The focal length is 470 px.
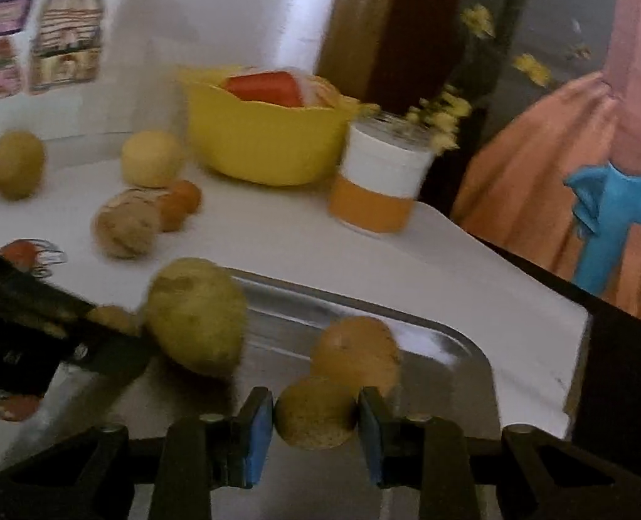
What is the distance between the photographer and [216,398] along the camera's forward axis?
0.220 m

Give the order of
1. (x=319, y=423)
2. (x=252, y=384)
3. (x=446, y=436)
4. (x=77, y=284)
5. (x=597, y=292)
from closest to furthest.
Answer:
1. (x=446, y=436)
2. (x=319, y=423)
3. (x=252, y=384)
4. (x=77, y=284)
5. (x=597, y=292)

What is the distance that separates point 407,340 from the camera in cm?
28.7

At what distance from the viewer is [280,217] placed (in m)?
0.431

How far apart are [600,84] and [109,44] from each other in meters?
0.675

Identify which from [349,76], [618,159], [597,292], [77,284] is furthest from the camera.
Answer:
[597,292]

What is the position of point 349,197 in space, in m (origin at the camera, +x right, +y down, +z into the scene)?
(0.027, -0.059, 0.435)

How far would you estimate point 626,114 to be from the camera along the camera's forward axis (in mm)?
594

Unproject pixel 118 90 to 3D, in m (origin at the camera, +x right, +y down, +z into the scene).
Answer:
(-0.207, -0.178, 0.432)

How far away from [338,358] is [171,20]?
16.39 inches

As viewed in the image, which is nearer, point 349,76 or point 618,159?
point 349,76

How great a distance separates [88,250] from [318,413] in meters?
0.243

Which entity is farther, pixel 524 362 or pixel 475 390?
pixel 524 362

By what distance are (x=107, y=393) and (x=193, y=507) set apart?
162 millimetres

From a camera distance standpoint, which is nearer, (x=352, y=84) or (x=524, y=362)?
(x=524, y=362)

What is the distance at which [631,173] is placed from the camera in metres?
0.621

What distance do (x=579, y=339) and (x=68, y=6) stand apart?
553mm

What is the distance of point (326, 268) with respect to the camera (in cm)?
36.9

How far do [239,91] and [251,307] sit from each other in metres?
0.286

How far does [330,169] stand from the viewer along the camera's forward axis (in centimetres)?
49.4

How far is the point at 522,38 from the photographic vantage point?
630 mm

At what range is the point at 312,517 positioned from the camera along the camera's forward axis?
0.559 feet

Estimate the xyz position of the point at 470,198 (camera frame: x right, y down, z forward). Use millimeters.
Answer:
(254, -105, 762)
